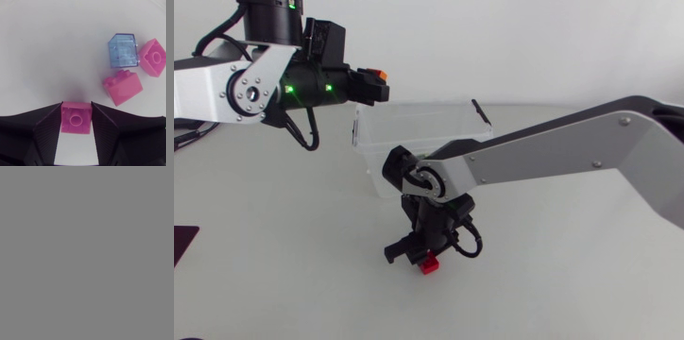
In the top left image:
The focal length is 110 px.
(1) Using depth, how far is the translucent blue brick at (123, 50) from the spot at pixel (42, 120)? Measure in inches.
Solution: roughly 3.3 inches
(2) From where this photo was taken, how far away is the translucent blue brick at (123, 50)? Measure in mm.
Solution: roughly 86 millimetres
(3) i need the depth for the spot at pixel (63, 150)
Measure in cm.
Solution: roughly 13.2 centimetres
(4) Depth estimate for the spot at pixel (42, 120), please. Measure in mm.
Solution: roughly 51 millimetres
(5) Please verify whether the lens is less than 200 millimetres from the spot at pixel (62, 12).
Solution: yes
